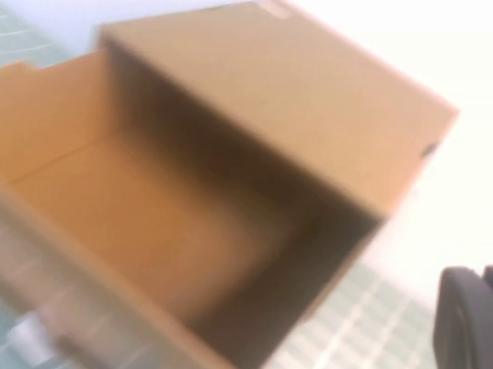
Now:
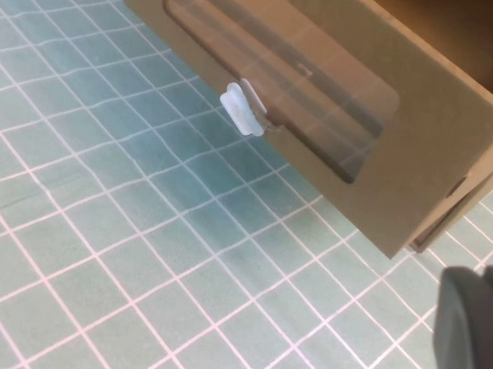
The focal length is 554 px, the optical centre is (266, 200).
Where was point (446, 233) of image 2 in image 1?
out of view
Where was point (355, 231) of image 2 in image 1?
out of view
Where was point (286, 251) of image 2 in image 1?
out of view
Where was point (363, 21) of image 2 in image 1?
[120, 307]
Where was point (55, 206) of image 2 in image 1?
out of view
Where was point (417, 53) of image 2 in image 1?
[163, 338]
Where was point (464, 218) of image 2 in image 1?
[280, 353]
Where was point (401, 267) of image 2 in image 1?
out of view
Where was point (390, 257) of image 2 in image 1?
out of view
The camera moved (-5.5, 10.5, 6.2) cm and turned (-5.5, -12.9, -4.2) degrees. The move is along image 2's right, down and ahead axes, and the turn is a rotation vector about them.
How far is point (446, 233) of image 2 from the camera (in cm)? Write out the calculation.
Same point in image 1: out of view, so can't triangulate
Depth by eye ≈ 56.2 cm
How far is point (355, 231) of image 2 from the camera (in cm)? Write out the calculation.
Same point in image 1: out of view, so can't triangulate
Depth by eye ≈ 52.1 cm
